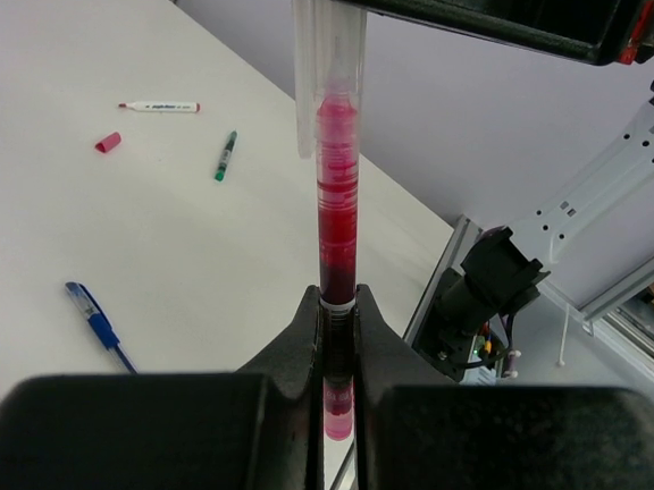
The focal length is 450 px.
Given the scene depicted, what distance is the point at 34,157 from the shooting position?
435 mm

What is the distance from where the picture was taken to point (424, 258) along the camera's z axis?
2.197 feet

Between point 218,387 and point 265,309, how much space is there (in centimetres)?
42.4

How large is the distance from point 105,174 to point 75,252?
0.364ft

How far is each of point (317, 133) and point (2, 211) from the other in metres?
0.392

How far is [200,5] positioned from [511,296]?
0.812 metres

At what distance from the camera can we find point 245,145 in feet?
2.075

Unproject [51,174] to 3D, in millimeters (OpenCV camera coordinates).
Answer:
(-263, -68, 432)

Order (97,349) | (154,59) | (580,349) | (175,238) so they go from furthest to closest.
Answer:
1. (580,349)
2. (154,59)
3. (175,238)
4. (97,349)

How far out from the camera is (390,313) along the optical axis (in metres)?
0.543

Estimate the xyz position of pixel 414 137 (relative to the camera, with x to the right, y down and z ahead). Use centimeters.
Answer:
(16.4, -19.9, 81.8)

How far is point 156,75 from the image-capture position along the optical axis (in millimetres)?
642

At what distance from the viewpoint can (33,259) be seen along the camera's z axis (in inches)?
14.45

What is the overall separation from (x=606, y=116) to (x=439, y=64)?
0.277m

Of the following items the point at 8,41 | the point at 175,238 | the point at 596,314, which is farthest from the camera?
the point at 596,314

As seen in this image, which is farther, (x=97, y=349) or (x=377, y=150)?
(x=377, y=150)

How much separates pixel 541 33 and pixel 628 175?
0.408 m

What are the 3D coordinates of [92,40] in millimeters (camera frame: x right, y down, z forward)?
(-326, -285, 622)

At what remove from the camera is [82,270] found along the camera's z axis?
38.1cm

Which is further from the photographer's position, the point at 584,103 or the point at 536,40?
the point at 584,103

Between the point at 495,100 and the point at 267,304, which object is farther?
the point at 495,100

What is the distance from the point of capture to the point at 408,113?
80.4 cm

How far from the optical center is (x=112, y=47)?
0.637m
